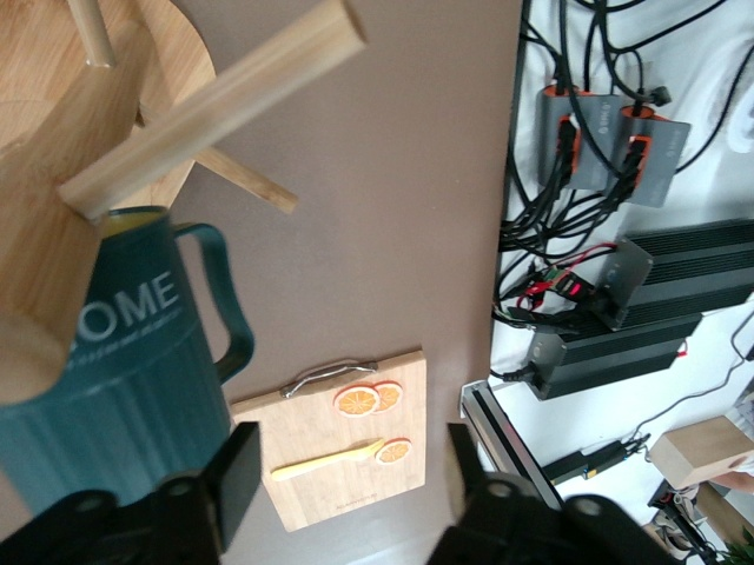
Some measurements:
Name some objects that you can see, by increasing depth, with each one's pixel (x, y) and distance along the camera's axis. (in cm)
- teal mug: [138, 400], 14.2 cm
- wooden mug rack: [107, 104], 15.6 cm
- gray electronic box: [601, 113], 39.5 cm
- gray electronic box: [667, 139], 43.9 cm
- orange slice: [356, 400], 56.3 cm
- wooden cutting board: [305, 425], 57.1 cm
- orange slice: [390, 392], 57.8 cm
- yellow spoon: [364, 452], 64.5 cm
- orange slice: [394, 451], 67.2 cm
- cardboard box: [700, 452], 103.7 cm

